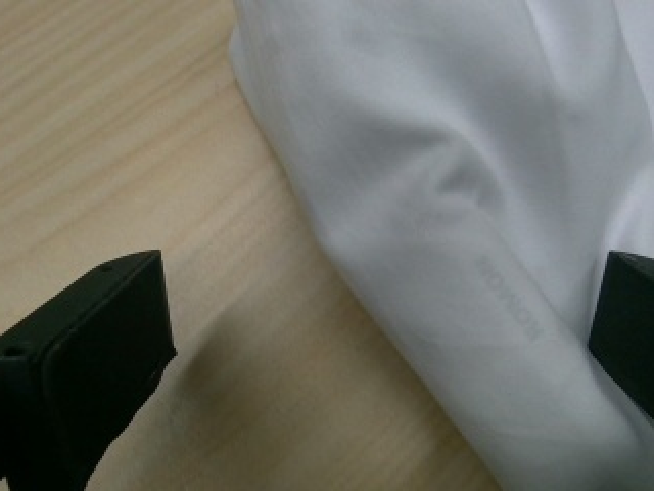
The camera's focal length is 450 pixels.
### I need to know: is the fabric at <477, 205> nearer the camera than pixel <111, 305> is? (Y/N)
N

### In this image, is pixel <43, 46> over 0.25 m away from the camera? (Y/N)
N

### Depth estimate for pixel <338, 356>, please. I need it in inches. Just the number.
4.0

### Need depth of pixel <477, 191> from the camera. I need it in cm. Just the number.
9.4

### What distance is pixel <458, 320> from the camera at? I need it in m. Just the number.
0.083

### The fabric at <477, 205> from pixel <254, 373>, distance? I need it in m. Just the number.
0.062

